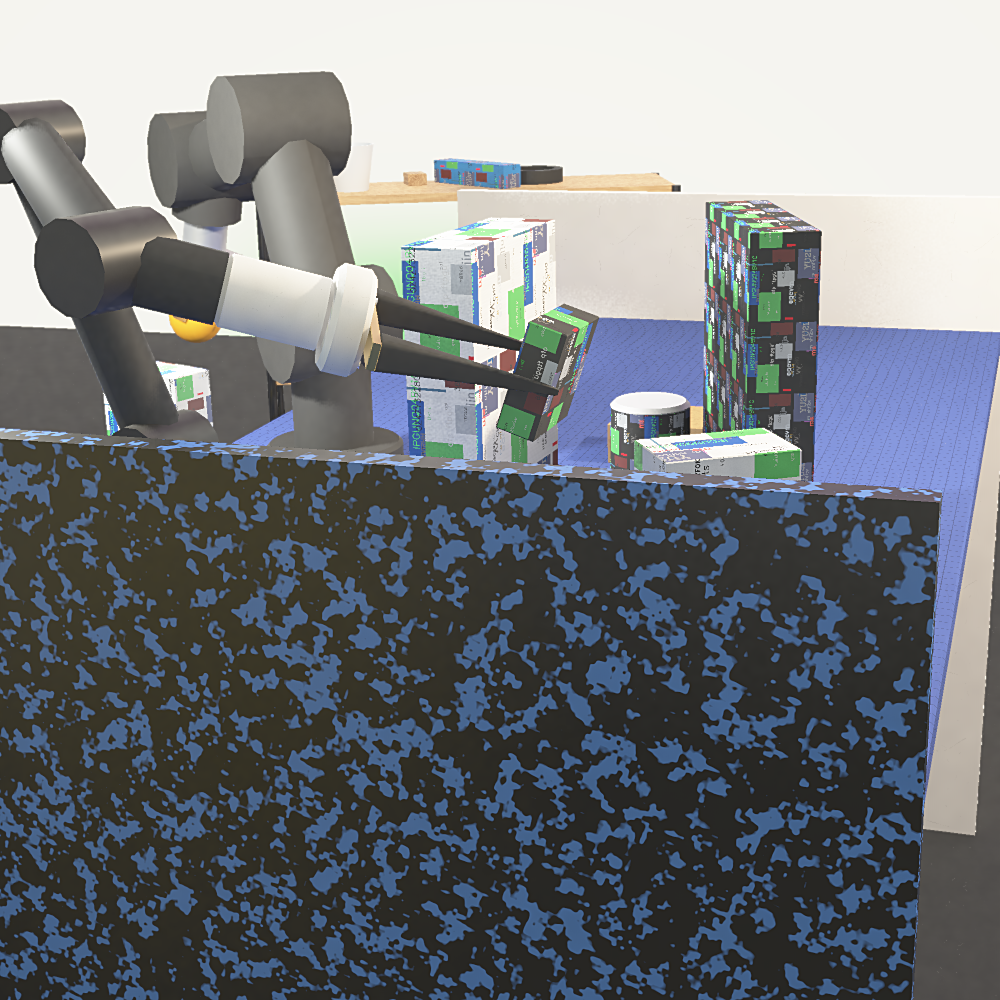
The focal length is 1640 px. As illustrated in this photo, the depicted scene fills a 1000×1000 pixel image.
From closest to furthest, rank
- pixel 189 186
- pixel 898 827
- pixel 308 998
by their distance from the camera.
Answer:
pixel 898 827 < pixel 308 998 < pixel 189 186

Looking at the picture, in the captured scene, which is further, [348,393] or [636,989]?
[348,393]

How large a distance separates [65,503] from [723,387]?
684 mm

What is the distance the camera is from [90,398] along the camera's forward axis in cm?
553.8

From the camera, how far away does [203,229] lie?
1.931 metres

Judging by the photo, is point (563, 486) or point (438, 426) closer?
point (563, 486)

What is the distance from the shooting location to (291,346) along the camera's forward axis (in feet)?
5.249

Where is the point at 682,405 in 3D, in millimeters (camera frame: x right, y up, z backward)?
(167, 86, -1498)

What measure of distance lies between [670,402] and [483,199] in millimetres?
1076

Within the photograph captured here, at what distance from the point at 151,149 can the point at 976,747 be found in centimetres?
150.4

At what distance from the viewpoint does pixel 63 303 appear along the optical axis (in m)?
0.992

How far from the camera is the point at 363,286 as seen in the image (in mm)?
1013

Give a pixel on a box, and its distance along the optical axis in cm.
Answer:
(761, 323), 130.4 cm

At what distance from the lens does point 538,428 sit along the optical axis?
104.2cm

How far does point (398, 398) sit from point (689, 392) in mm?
358

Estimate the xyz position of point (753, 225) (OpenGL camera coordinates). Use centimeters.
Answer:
(20.5, 22.2, -132.2)

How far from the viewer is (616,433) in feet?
4.947

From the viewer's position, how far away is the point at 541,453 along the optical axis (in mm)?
1417
